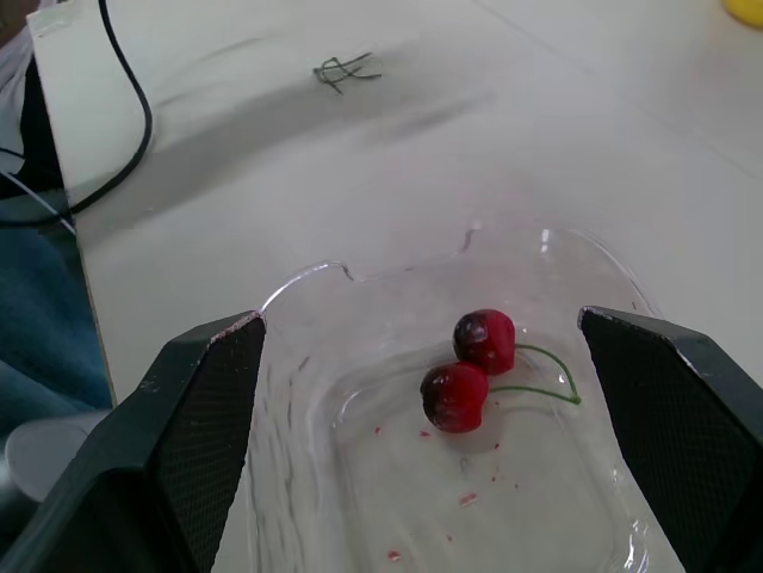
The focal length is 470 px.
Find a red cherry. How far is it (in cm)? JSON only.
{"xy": [483, 334], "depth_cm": 21.9}
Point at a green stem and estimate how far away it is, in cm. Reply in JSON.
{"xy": [574, 399], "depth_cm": 21.6}
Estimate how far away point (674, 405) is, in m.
0.07
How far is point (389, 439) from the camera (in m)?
0.22
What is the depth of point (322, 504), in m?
0.21
